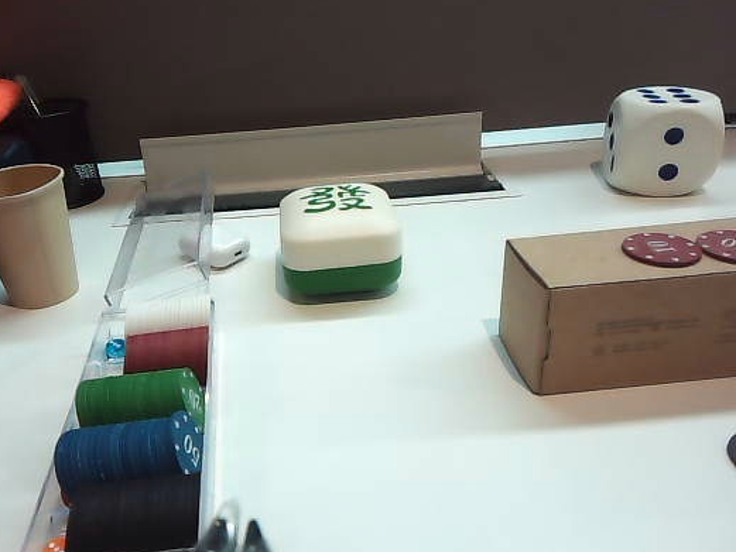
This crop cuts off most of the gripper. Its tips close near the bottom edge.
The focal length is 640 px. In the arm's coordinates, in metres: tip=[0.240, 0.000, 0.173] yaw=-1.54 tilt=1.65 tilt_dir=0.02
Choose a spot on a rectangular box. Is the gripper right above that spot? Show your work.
Rectangular box: at (592, 316)
Going straight down, the gripper lands: below the picture
Error right in the picture ≈ 0.152 m
Error up in the picture ≈ 0.228 m
Picture right, in the arm's axes = (cos(yaw), sin(yaw)) = (cos(-1.54), sin(-1.54)) = (0.031, -1.000)
Picture up, in the arm's axes = (-sin(yaw), cos(yaw)) = (1.000, 0.031)
Move = error right × picture right + error up × picture up = 0.152 × (0.031, -1.000) + 0.228 × (1.000, 0.031) = (0.233, -0.145) m
New position = tip + move = (0.240, 0.000) + (0.233, -0.145) = (0.473, -0.145) m
Distance to move = √(0.233² + (-0.145)²) = 0.274 m
Lined up (within 0.02 m)? 0.274 ≥ 0.02, so no
